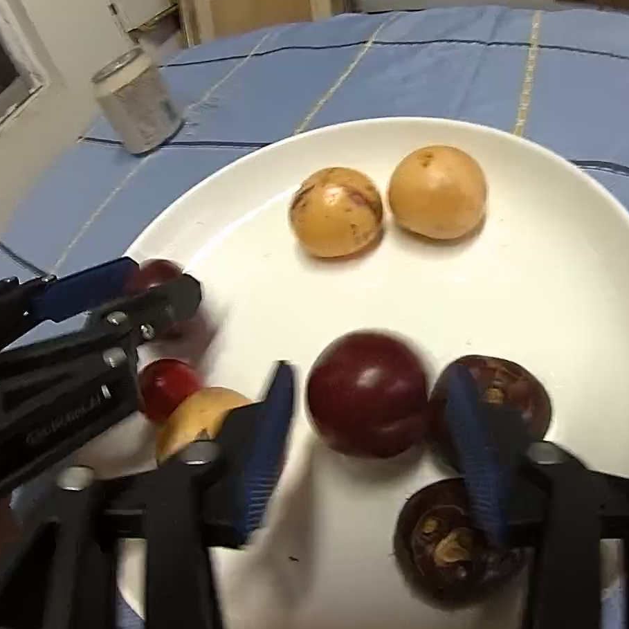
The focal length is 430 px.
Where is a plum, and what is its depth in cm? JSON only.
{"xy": [366, 395], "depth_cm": 10.8}
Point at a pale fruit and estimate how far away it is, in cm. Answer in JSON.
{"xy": [200, 421], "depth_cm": 13.1}
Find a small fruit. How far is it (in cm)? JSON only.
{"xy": [167, 387], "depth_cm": 15.0}
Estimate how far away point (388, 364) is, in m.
0.112
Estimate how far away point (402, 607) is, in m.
0.106
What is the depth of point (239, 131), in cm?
32.9
